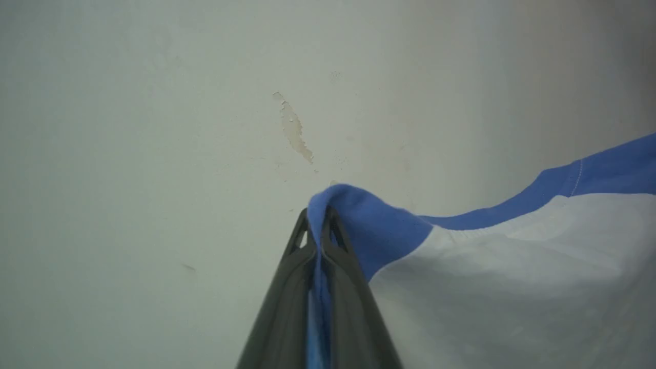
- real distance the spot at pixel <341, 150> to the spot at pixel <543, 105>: 37.7 centimetres.
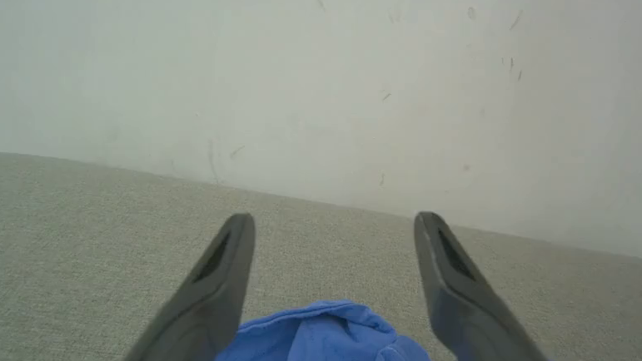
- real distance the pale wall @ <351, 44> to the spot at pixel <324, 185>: 21.8 centimetres.
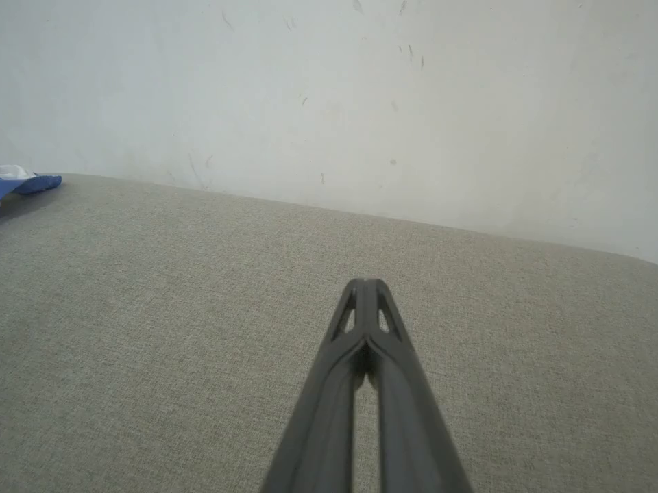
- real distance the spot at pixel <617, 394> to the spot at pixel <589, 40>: 41.8 centimetres.
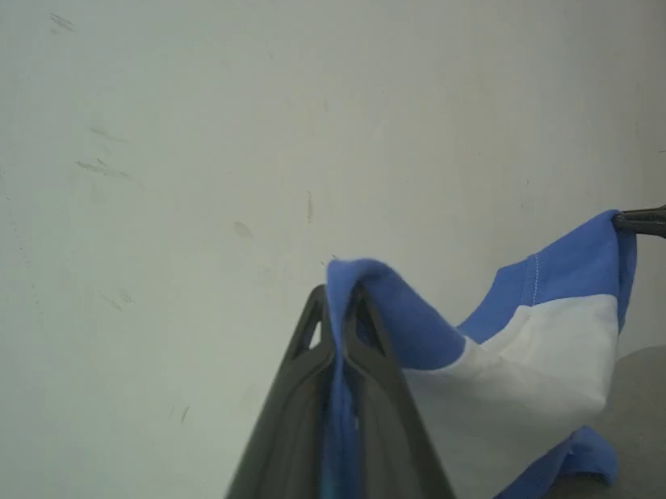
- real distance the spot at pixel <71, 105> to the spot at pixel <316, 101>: 17.1 centimetres.
